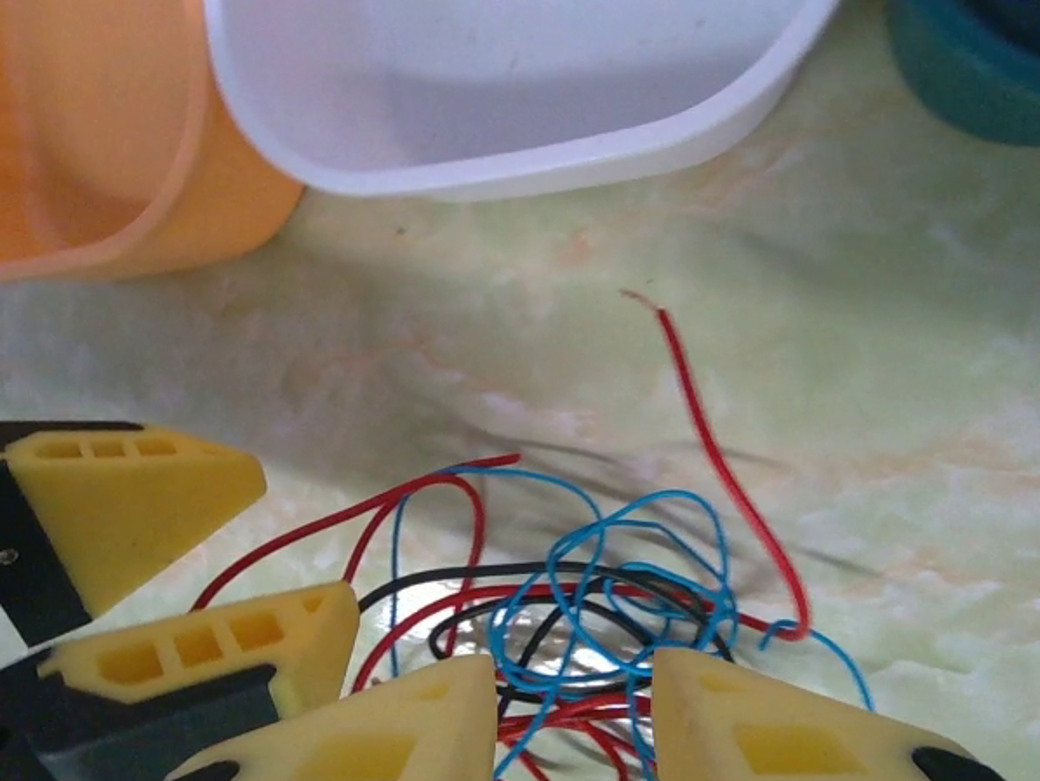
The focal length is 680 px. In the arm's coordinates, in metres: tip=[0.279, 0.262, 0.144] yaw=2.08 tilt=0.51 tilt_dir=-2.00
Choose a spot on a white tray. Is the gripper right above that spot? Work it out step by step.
White tray: pixel (520, 105)
Going straight down, the gripper lands at: (698, 518)
Offset right in the picture ≈ -0.053 m
Offset up in the picture ≈ 0.135 m
Picture right, in the arm's axes = (cos(yaw), sin(yaw)) = (cos(2.08), sin(2.08)) = (-0.487, 0.873)
Picture up, in the arm's axes = (-sin(yaw), cos(yaw)) = (-0.873, -0.487)
Move = offset right × picture right + offset up × picture up = -0.053 × (-0.487, 0.873) + 0.135 × (-0.873, -0.487) = (-0.092, -0.112) m
Goal = tip + move = (0.279, 0.262) + (-0.092, -0.112) = (0.187, 0.150) m
Length of the move = √((-0.092)² + (-0.112)²) = 0.145 m
Lined up (within 0.02 m)? 0.145 ≥ 0.02, so no
